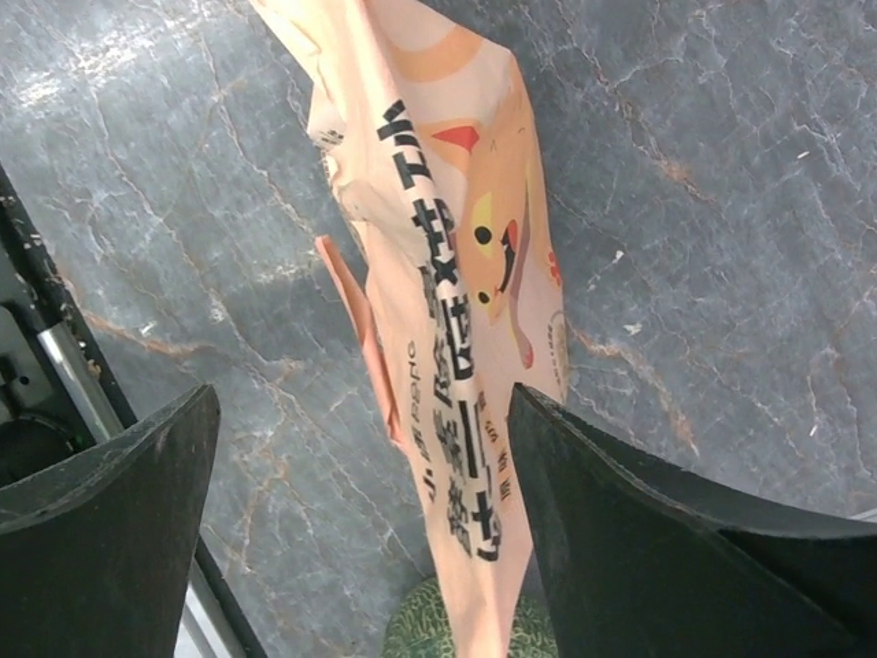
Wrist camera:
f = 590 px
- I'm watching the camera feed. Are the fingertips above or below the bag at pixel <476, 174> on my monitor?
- below
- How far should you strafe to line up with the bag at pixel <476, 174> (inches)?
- right 1.7 in
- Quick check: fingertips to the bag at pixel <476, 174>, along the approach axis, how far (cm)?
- 10.4 cm
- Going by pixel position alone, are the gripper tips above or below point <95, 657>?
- above
